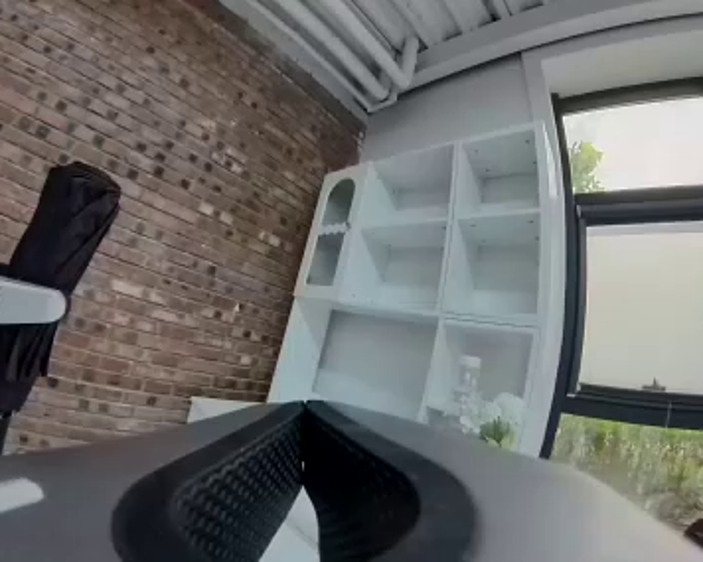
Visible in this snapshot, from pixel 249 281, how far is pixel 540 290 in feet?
3.59

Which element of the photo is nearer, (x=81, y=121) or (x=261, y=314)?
(x=81, y=121)

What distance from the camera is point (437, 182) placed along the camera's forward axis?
1.25 m

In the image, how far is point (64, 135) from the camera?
2.184ft

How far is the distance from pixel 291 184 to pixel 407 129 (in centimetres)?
78.6

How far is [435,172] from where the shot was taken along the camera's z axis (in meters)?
1.18

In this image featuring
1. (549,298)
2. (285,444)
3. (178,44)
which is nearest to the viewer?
(285,444)

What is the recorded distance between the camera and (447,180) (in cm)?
121.7

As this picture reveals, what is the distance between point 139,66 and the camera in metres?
0.81

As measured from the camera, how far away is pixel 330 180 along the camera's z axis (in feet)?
4.57

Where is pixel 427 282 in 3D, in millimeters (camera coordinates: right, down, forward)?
(305, 10, 1198)

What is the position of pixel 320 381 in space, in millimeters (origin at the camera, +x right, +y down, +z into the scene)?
(-144, 501, 1446)

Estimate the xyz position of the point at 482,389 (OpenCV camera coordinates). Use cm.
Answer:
(46.5, 38.2, 100.8)

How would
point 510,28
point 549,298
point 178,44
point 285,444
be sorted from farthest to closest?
point 510,28
point 178,44
point 549,298
point 285,444

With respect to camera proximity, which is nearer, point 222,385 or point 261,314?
point 222,385

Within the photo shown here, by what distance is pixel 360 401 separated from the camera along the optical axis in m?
1.28

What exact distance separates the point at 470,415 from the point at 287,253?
1086 millimetres

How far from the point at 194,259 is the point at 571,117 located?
6.398 ft

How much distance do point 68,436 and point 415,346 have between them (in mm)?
1365

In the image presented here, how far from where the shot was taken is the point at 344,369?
54.45 inches

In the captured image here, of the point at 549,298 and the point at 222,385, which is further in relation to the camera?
the point at 222,385

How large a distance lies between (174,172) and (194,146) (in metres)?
0.14

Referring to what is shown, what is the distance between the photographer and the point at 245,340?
4.218ft
